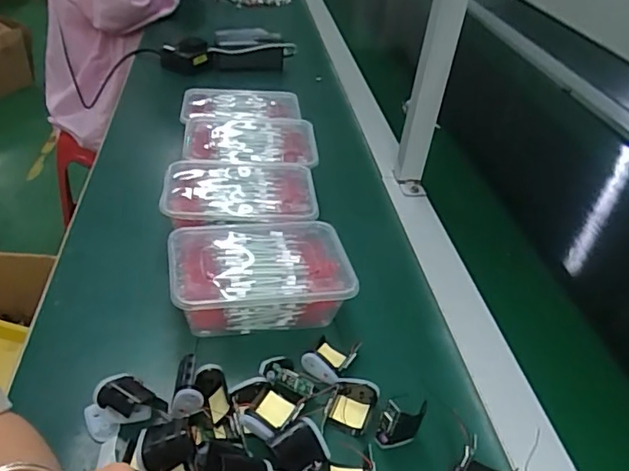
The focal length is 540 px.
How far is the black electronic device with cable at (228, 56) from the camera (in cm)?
102.1
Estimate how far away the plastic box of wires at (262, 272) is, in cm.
52.4
